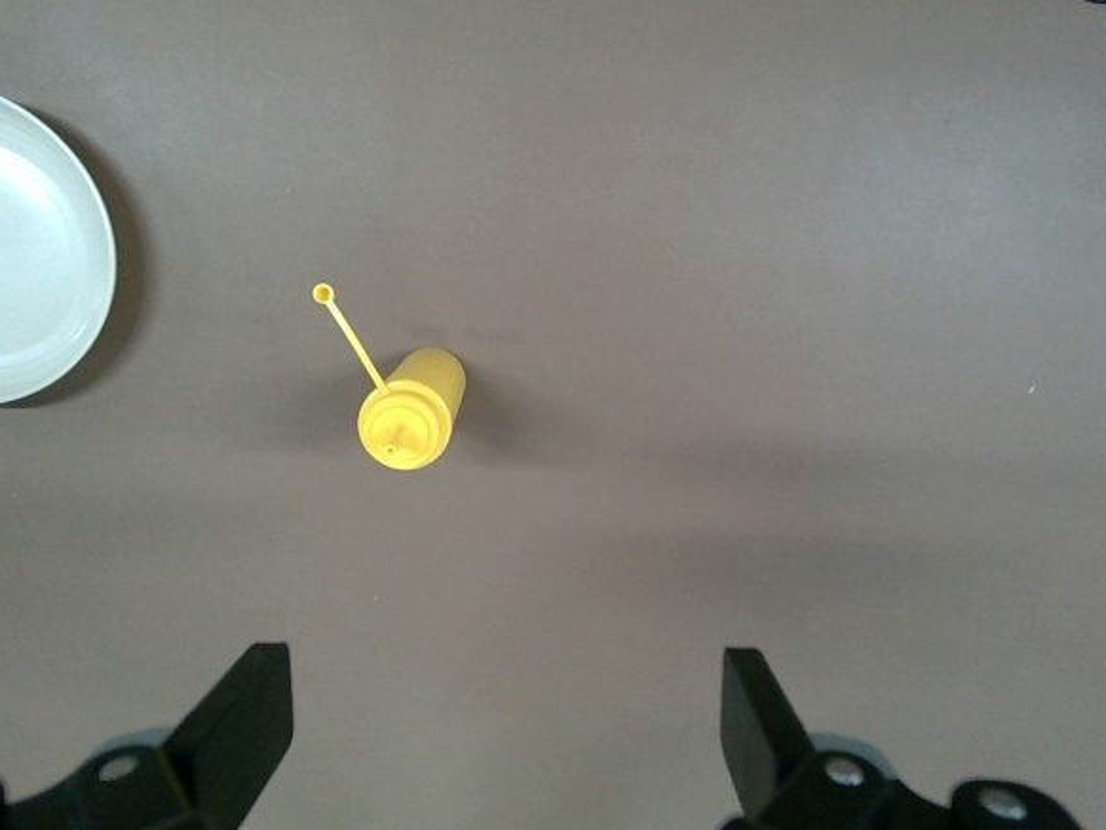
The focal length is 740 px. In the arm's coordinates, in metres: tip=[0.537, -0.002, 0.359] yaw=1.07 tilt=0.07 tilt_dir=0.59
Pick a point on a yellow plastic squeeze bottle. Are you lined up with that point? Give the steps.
Yellow plastic squeeze bottle: at (407, 416)
Going straight down, the gripper lands at: (508, 405)
Offset right in the image ≈ -0.050 m
Offset up in the image ≈ 0.020 m
Image right, in the arm's axes = (cos(yaw), sin(yaw)) = (cos(1.07), sin(1.07)) = (0.480, 0.877)
Image up, in the arm's axes = (-sin(yaw), cos(yaw)) = (-0.877, 0.480)
Move = offset right × image right + offset up × image up = -0.050 × (0.480, 0.877) + 0.020 × (-0.877, 0.480) = (-0.042, -0.034) m
New position = tip + move = (0.537, -0.002) + (-0.042, -0.034) = (0.495, -0.036) m
Distance to move = √((-0.042)² + (-0.034)²) = 0.054 m
Lined up (within 0.02 m)? 0.054 ≥ 0.02, so no
